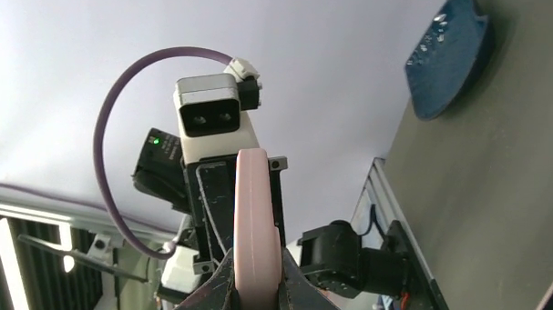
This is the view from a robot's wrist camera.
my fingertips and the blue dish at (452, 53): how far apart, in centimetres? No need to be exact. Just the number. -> 45
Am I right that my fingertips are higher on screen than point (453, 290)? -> yes
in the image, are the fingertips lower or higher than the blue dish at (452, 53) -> lower
